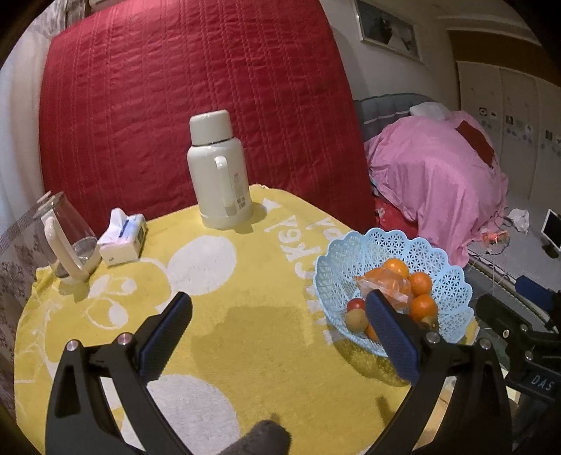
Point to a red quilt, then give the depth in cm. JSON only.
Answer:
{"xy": [193, 88], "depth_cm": 75.8}

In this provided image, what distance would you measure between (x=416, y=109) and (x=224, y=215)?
75.23 inches

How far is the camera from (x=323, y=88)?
972 mm

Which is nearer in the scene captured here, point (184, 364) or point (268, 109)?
point (184, 364)

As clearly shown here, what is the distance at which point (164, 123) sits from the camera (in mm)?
755

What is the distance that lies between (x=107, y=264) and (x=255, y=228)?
13.82 inches

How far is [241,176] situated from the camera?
17.22 inches

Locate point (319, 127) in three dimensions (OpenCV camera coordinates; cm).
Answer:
(21.3, -53.6, 101.6)

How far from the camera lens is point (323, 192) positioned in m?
1.10

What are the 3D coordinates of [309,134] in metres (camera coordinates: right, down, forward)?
(0.158, -0.488, 1.005)

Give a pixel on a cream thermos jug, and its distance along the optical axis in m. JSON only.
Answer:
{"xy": [219, 172], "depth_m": 0.369}

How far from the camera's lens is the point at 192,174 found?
414mm

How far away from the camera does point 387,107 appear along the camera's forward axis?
1335 mm

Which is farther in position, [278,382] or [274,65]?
[274,65]

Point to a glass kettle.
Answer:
(67,238)

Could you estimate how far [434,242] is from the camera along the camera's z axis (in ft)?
2.83

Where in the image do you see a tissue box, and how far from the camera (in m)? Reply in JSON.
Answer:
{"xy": [123, 238], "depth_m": 0.369}

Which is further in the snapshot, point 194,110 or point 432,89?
point 432,89

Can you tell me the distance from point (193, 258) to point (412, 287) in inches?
14.20

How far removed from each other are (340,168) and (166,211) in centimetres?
90.3

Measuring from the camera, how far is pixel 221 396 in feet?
0.57

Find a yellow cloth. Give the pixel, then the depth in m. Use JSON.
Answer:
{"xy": [210, 280], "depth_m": 0.327}
